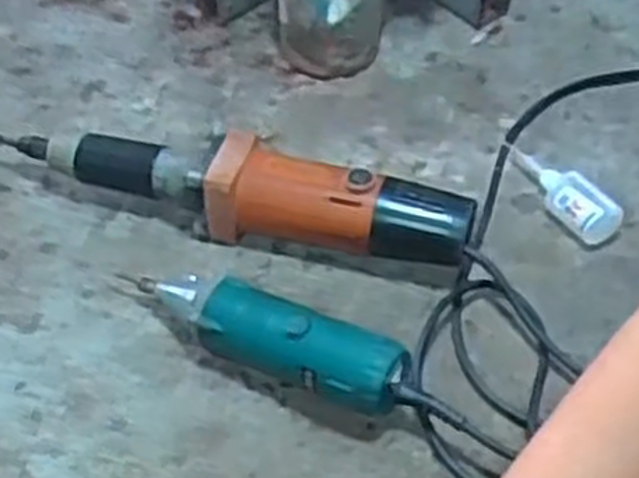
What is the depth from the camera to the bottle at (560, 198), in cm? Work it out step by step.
Edges: (511, 148), (615, 237)
Actual size across the line of sight ~ 10.6 cm
Size in pixels = sqrt((615 - 511)**2 + (237 - 148)**2) = 137 px
Focal length ~ 1040 px
Distance = focal length * actual size / size in pixels = 1040 * 10.6 / 137 = 80.5 cm
